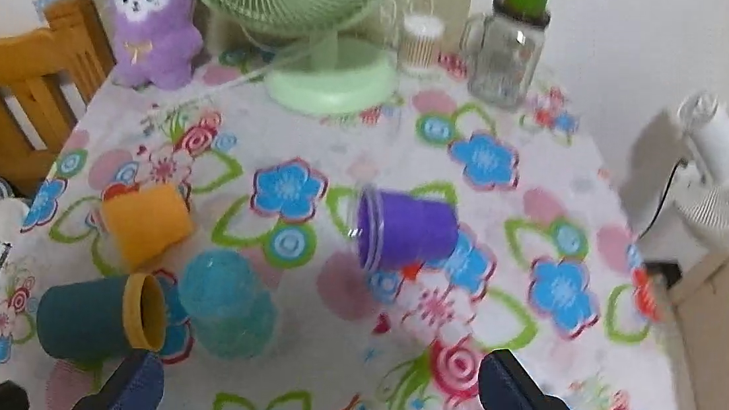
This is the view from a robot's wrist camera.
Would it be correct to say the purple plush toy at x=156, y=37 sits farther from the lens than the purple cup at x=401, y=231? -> yes
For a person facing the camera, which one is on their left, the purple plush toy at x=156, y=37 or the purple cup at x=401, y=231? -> the purple cup
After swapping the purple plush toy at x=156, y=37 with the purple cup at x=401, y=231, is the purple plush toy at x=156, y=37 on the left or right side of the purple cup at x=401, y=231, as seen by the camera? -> right
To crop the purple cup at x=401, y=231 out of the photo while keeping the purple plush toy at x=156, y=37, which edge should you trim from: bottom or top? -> bottom
